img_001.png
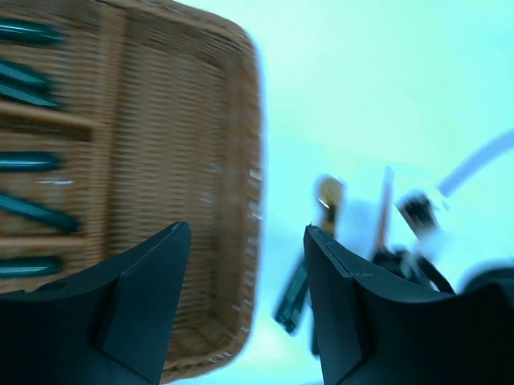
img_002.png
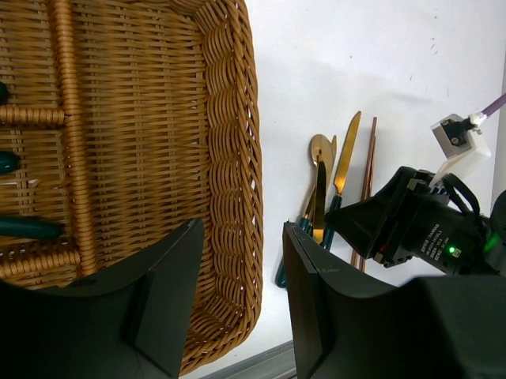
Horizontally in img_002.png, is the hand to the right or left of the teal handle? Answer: Right
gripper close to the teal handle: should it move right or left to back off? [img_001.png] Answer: Right
